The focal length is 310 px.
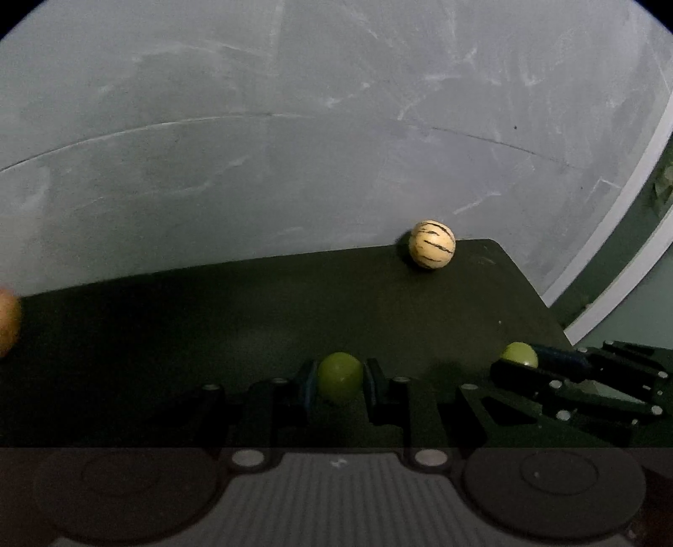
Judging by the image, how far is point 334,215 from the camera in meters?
0.297

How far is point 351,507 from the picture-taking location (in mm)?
45

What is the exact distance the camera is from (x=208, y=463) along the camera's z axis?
5.5 cm

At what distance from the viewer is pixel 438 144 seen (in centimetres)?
26.7

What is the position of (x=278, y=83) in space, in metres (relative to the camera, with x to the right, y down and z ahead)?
(-0.043, -0.143, 0.181)

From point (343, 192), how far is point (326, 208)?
2.3 centimetres

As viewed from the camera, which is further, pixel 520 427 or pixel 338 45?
pixel 338 45

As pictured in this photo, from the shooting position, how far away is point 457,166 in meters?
0.297

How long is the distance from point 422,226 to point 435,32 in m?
0.188

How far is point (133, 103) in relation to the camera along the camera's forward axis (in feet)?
0.486

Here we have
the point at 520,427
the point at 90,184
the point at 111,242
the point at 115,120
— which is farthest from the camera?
the point at 111,242

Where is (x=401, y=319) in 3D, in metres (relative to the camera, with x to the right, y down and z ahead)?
(0.052, 0.027, 0.263)

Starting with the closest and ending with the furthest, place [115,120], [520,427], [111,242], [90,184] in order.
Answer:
[520,427] < [115,120] < [90,184] < [111,242]

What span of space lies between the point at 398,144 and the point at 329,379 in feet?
0.695

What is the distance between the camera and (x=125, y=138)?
0.164m

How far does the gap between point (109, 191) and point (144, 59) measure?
108 millimetres

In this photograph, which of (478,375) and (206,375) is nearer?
(206,375)

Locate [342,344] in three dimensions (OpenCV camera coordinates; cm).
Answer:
(0.1, 4.3, 23.7)

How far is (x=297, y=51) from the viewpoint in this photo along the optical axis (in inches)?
6.53

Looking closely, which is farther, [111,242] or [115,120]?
[111,242]

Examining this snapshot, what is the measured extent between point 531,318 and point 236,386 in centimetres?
29.8

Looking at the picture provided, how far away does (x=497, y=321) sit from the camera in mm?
283

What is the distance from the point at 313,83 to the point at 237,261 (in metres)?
0.164
